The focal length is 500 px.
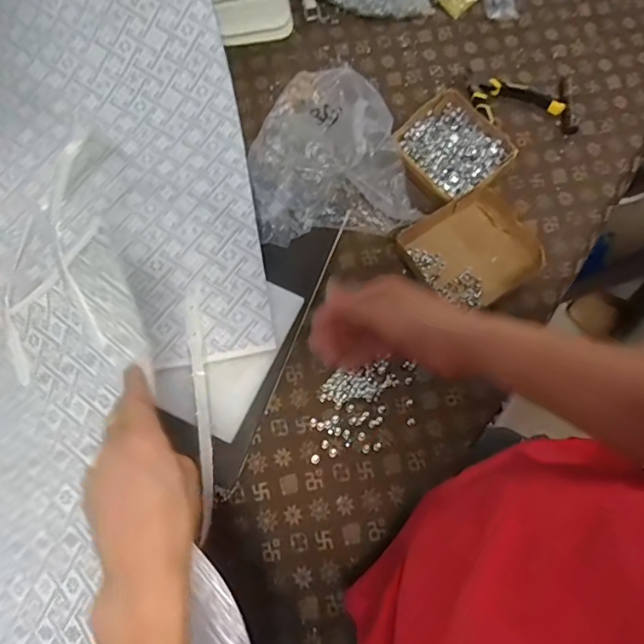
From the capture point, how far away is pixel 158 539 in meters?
0.318

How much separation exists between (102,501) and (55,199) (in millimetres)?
492

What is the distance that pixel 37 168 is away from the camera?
688mm

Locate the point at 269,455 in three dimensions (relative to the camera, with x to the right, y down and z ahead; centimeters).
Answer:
(-6.4, 16.4, 61.2)

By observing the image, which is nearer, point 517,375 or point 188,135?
point 517,375

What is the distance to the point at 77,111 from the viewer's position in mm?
707

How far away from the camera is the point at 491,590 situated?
0.309 metres

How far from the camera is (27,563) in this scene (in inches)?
21.30

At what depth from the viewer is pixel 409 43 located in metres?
0.743

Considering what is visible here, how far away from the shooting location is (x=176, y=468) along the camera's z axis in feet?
1.149

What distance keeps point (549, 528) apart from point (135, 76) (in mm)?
739

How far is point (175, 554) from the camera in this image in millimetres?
317

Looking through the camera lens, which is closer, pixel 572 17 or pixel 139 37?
pixel 139 37

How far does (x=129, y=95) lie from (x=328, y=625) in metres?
0.734

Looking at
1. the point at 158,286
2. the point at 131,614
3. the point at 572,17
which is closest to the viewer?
the point at 131,614

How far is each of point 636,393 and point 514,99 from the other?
51.9 cm

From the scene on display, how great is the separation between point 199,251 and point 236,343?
0.133m

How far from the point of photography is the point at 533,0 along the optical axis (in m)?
0.766

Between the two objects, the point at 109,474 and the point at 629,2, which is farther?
the point at 629,2

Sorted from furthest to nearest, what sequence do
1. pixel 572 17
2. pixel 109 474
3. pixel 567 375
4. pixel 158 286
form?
pixel 572 17 > pixel 158 286 > pixel 567 375 > pixel 109 474

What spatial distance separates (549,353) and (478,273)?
27.9 cm

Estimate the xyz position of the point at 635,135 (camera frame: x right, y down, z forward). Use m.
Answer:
(0.447, -0.266, 0.711)

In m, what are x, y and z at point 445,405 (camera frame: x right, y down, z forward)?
(0.153, 0.103, 0.618)
